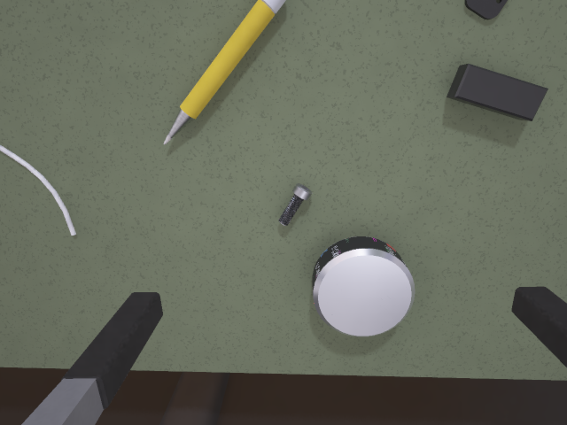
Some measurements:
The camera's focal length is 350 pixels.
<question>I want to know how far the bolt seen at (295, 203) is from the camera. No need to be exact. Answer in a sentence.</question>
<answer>The distance from the camera to the bolt seen at (295, 203) is 298 millimetres.</answer>
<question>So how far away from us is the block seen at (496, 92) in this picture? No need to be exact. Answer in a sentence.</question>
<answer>The camera's distance to the block seen at (496, 92) comes out to 257 millimetres.</answer>
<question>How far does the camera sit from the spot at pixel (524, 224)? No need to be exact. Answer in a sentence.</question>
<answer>The distance between the lens and the spot at pixel (524, 224) is 305 millimetres.</answer>
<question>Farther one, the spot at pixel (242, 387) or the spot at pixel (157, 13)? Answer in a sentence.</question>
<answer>Of the spot at pixel (242, 387) and the spot at pixel (157, 13), the more distant from the viewpoint is the spot at pixel (242, 387).</answer>
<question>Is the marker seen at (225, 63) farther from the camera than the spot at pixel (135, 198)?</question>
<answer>no</answer>
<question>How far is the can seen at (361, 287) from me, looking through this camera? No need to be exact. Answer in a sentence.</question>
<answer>The range from the camera to the can seen at (361, 287) is 293 millimetres.</answer>
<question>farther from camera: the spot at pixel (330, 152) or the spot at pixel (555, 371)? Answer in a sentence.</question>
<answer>Between the spot at pixel (330, 152) and the spot at pixel (555, 371), the greater distance from the camera belongs to the spot at pixel (555, 371).</answer>
